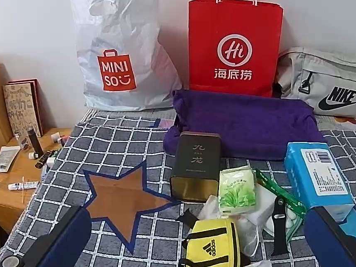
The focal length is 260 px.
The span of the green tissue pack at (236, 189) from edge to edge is 6 cm.
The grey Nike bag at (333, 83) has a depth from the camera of 61 cm.
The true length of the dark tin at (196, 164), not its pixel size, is 13 cm.
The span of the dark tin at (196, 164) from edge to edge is 8 cm.
